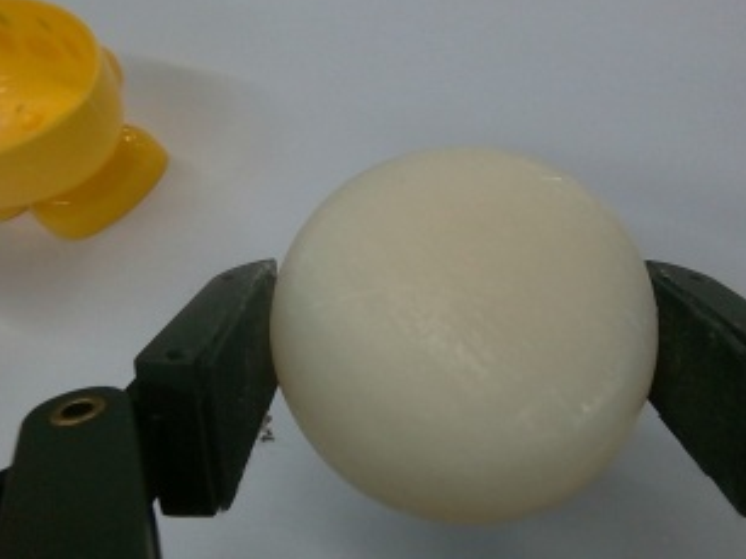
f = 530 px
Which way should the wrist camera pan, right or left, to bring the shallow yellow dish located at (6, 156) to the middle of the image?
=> Left
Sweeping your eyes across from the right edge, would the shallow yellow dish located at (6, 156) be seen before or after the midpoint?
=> After
